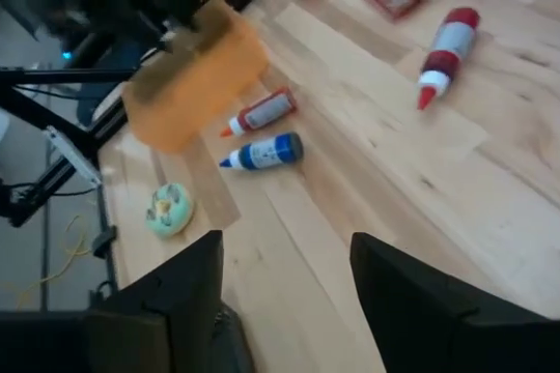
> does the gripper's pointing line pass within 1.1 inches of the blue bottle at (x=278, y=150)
No.
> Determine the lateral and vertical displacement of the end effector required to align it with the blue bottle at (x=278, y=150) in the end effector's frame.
Right 0.6 inches, then down 1.9 inches.
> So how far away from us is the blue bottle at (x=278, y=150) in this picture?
16.5 inches.
